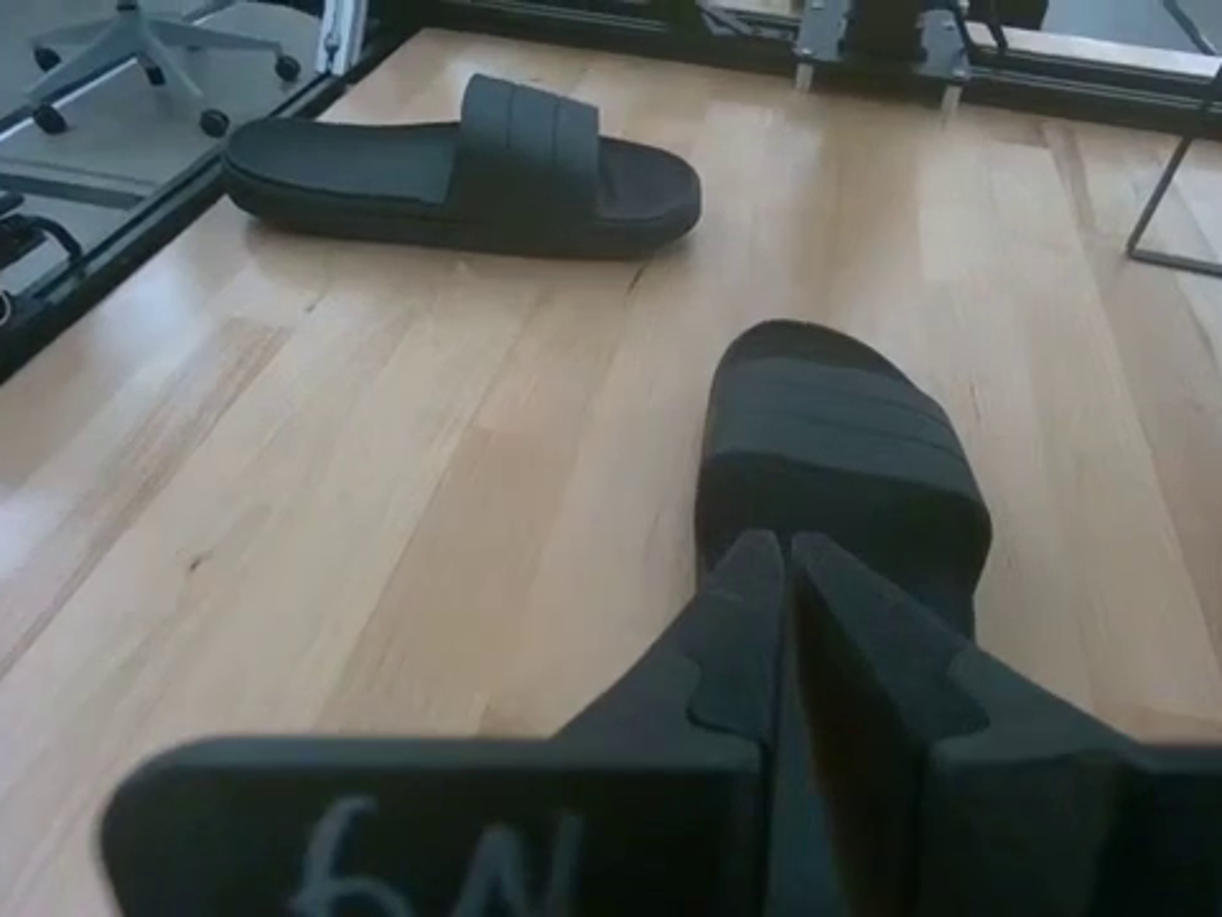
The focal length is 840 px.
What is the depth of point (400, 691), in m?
0.249
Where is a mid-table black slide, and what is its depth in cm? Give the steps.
Pixel: (510, 182)
Opposite edges: (231, 140), (699, 185)
Span in the image = sqrt((699 - 231)^2 + (185 - 140)^2) = 470 px
Actual span ≈ 23.4 cm
Depth = focal length * actual span / span in the image = 840 * 23.4 / 470 = 41.8 cm
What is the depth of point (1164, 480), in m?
0.341
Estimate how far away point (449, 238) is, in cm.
40.8
